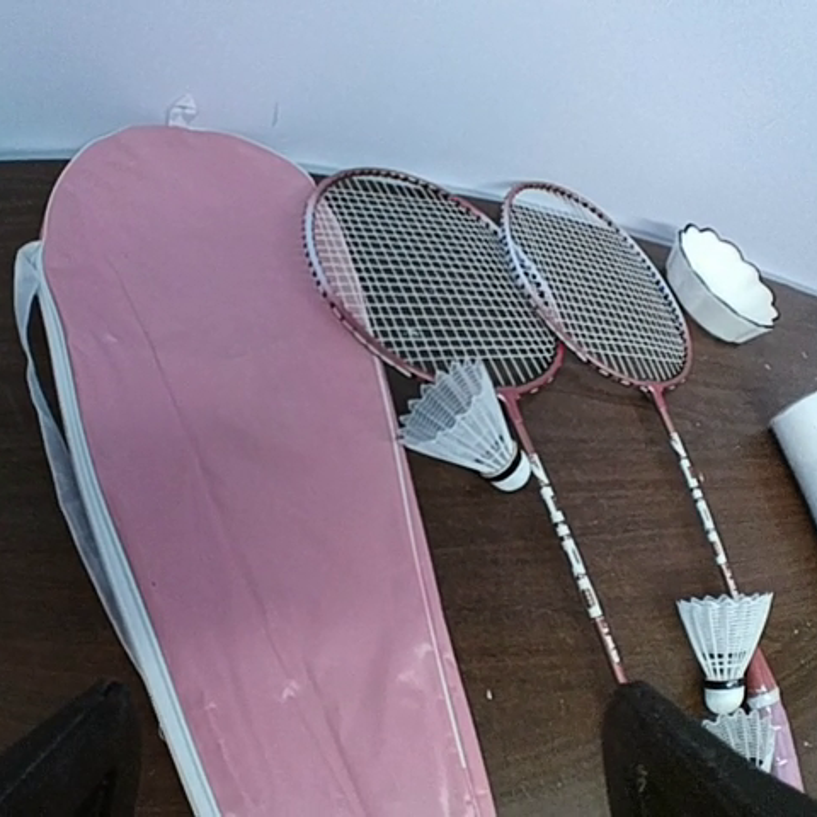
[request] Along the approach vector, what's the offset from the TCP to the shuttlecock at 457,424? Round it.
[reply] 20 centimeters
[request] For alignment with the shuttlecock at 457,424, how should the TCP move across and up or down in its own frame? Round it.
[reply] Right: 4 centimeters, down: 3 centimeters
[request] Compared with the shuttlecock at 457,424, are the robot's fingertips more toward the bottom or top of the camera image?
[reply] Bottom
